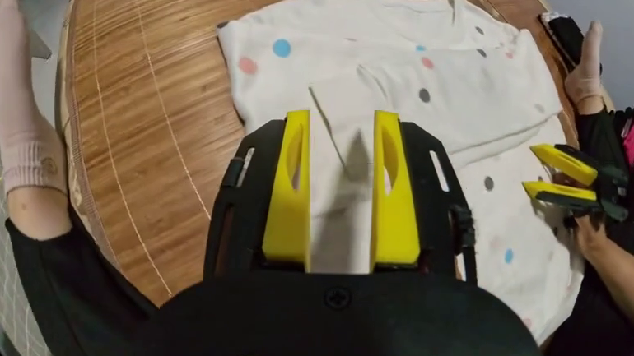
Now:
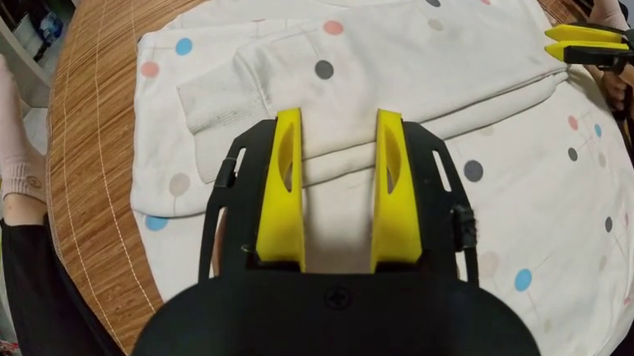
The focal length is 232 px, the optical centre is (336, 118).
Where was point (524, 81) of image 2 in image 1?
[520, 127]
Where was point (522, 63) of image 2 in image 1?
[520, 113]
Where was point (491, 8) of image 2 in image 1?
[503, 60]
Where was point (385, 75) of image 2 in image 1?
[444, 111]
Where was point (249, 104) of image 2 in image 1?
[357, 122]
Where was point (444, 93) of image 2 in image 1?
[476, 130]
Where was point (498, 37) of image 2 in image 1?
[508, 89]
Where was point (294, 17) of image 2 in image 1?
[374, 42]
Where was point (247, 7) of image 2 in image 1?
[331, 18]
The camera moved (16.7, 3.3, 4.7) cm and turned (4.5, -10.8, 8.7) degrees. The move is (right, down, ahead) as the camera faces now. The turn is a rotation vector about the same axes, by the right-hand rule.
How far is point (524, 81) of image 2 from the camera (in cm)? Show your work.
Same point in image 1: (520, 127)
Lens distortion: too large to triangulate
Estimated depth ≈ 24.2 cm
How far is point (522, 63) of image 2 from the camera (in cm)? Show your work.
Same point in image 1: (520, 113)
Lens distortion: too large to triangulate
Estimated depth ≈ 25.3 cm
